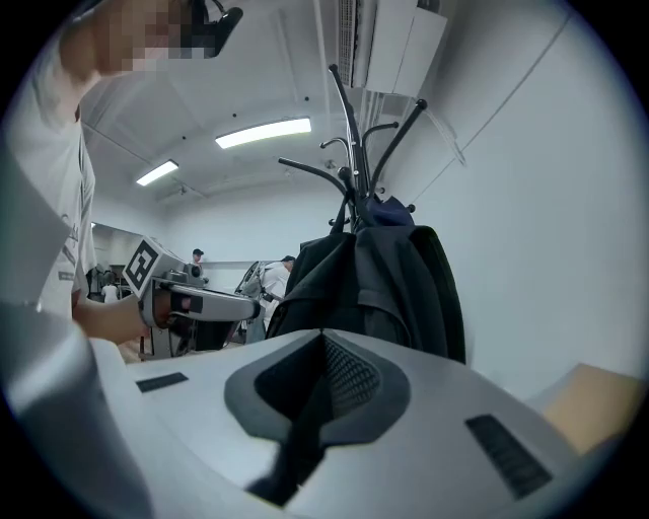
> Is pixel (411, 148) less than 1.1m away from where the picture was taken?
No
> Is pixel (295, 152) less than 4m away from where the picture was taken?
Yes
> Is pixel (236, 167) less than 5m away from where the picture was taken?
Yes
